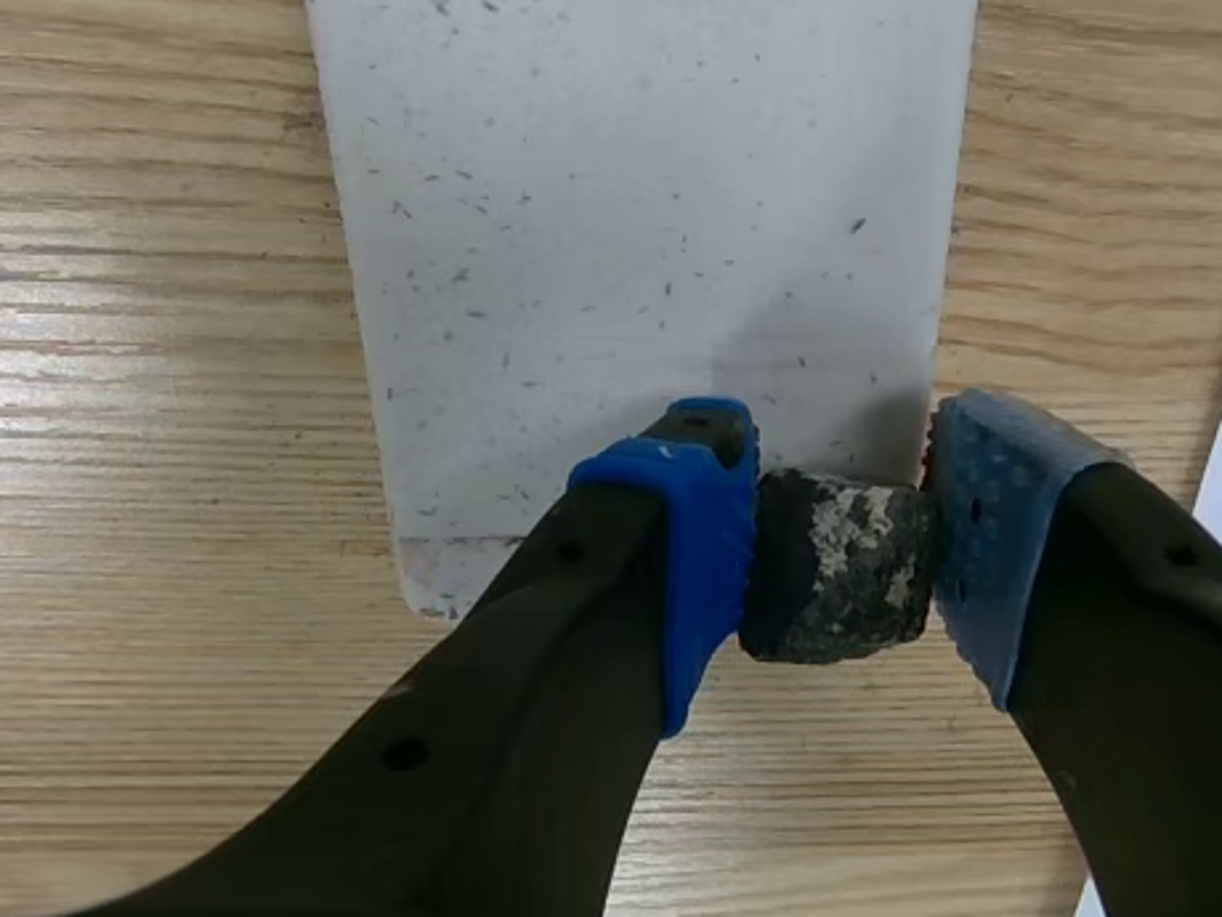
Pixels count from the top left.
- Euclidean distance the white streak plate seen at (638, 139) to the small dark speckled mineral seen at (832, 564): 5.5 centimetres
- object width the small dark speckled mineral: 2.2 centimetres
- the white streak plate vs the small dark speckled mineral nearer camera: the white streak plate
